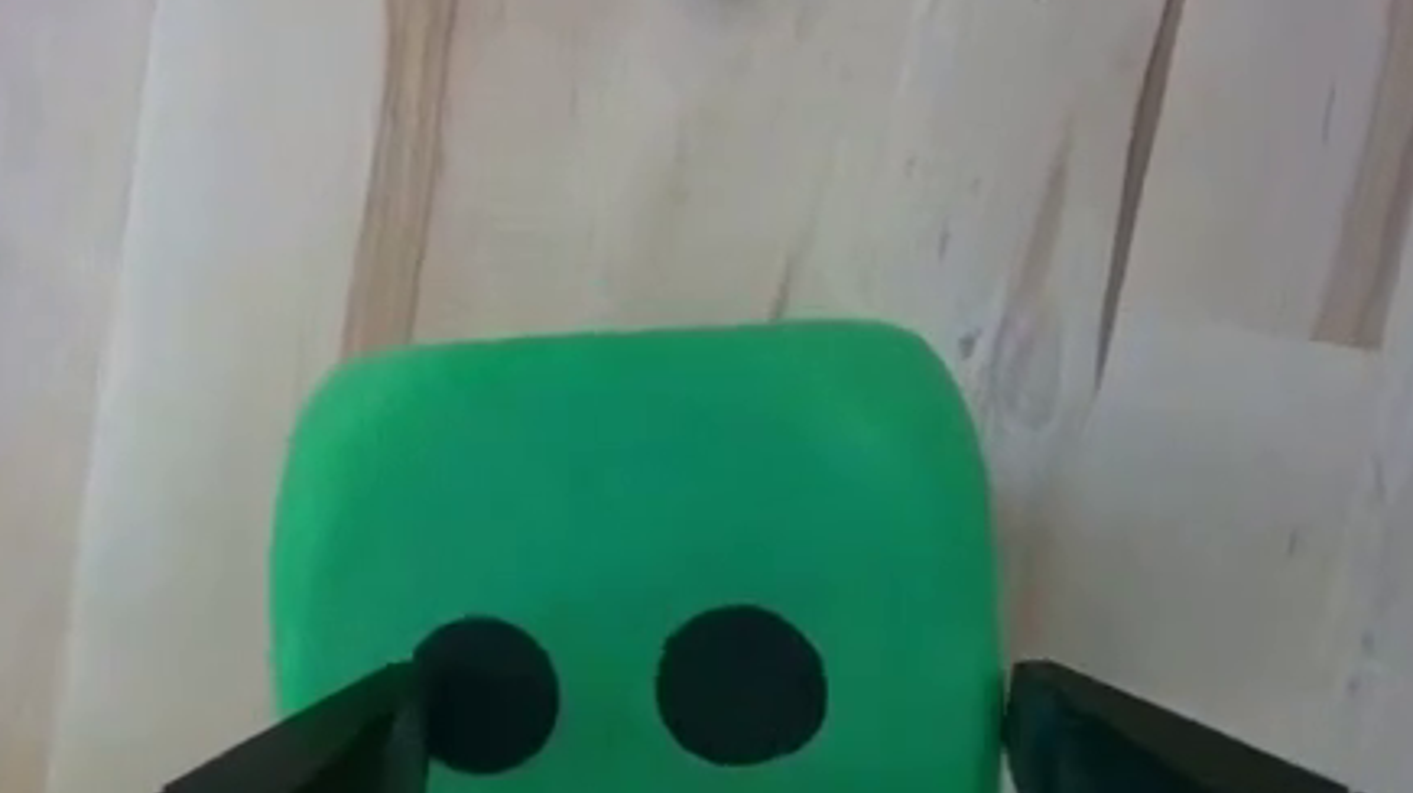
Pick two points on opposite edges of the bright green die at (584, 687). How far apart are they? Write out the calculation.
Real size ≈ 7.7 cm
Edge pixels: (277, 704), (997, 665)
Size in pixels = √((997 - 277)² + (704 - 665)²) = 721 px
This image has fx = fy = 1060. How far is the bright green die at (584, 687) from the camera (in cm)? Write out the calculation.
Depth = focal length × real size / size in pixels = 1060 × 7.7 / 721 = 11.3 cm
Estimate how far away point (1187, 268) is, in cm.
17.6
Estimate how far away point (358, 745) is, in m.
0.086
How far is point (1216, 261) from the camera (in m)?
0.175
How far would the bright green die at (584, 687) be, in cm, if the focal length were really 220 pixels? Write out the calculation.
Depth = focal length × real size / size in pixels = 220 × 7.7 / 721 = 2.3 cm
